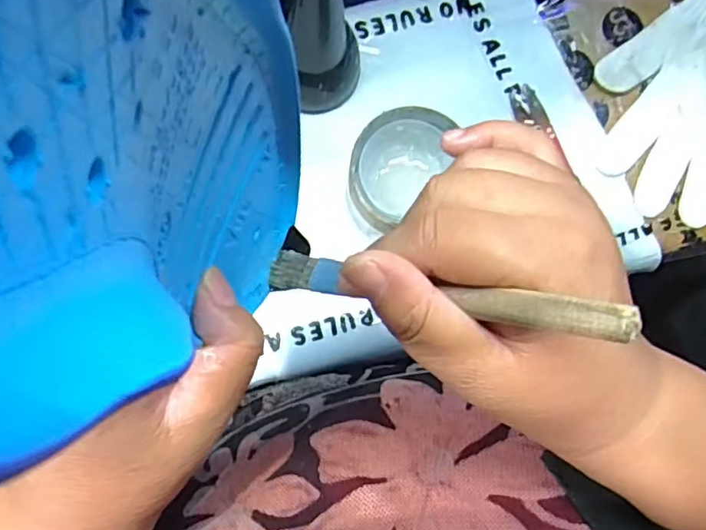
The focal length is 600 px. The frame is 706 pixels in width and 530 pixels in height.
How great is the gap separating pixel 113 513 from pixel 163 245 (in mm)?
101

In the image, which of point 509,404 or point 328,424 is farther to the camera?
point 328,424

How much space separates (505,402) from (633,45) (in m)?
0.393

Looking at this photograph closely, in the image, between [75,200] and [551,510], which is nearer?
[75,200]

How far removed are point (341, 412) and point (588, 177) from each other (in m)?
0.285

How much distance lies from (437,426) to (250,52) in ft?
0.605

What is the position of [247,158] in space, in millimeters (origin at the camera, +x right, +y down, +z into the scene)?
(-35, -35, 209)

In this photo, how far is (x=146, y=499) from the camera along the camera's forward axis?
199 millimetres

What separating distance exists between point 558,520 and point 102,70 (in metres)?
0.229

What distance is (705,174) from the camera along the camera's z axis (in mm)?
466

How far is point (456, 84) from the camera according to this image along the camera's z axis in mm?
470

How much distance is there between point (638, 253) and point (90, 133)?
1.480 ft

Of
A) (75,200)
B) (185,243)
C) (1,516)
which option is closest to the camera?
(75,200)

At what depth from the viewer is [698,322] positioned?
62.2cm

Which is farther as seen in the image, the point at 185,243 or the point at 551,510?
the point at 551,510

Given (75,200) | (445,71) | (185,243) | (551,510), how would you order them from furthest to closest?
(445,71) > (551,510) > (185,243) > (75,200)

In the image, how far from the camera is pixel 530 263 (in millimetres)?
177

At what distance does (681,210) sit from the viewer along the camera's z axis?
0.463 m

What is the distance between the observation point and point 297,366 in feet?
1.392

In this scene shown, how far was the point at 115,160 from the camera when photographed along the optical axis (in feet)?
0.325

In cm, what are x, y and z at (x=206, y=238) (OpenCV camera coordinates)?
(-4.7, -0.8, 19.8)

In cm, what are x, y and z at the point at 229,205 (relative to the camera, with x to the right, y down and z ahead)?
(-4.2, -2.0, 20.8)

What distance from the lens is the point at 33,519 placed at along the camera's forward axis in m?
0.198
